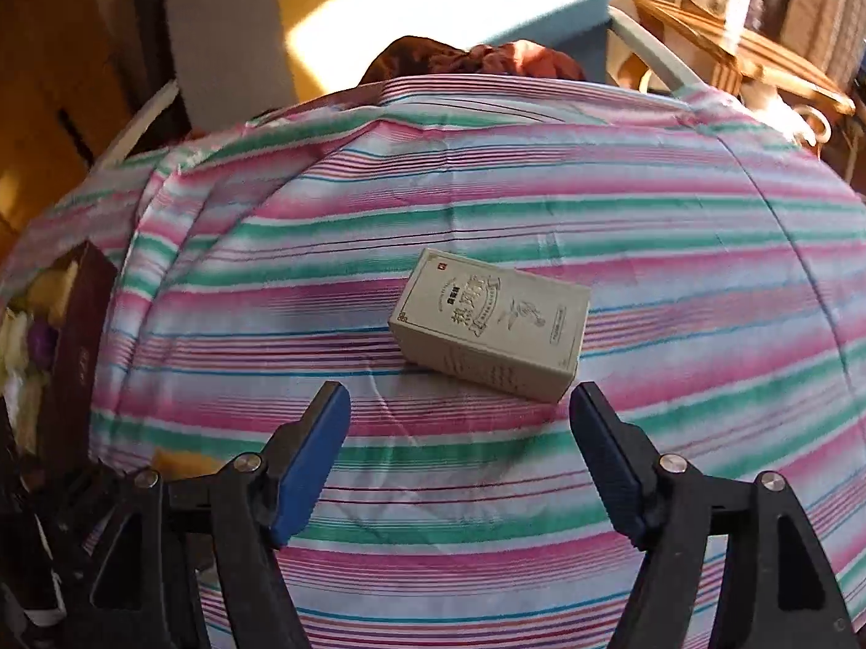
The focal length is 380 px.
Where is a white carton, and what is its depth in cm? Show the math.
Pixel: (506, 330)
Edge pixels: (397, 303), (580, 347)
Apparent span = sqrt((580 - 397)**2 + (347 - 303)**2) = 188 px
Physical span ~ 9.6 cm
Distance = focal length * physical span / apparent span = 380 * 9.6 / 188 = 19.4 cm
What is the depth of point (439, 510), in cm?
17.6
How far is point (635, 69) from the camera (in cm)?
98.4
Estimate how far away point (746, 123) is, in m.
0.405
